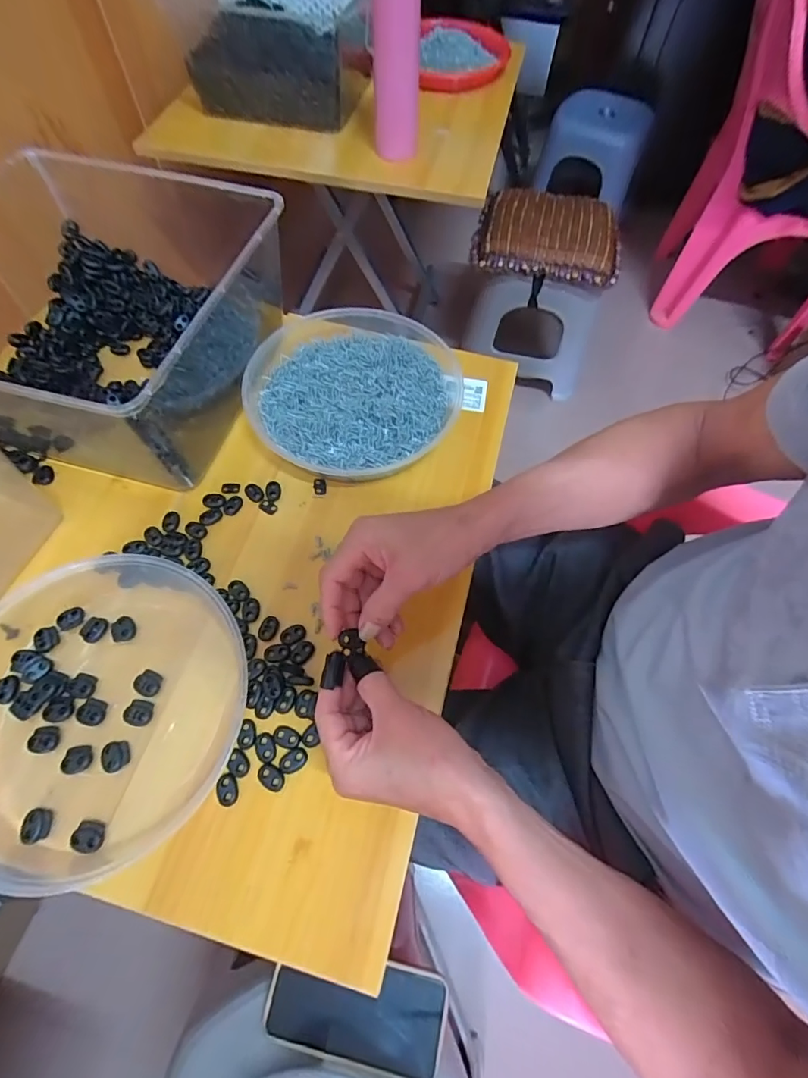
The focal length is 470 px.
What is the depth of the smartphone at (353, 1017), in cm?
46.3
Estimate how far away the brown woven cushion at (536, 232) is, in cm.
97.8
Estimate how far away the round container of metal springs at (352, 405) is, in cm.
50.4
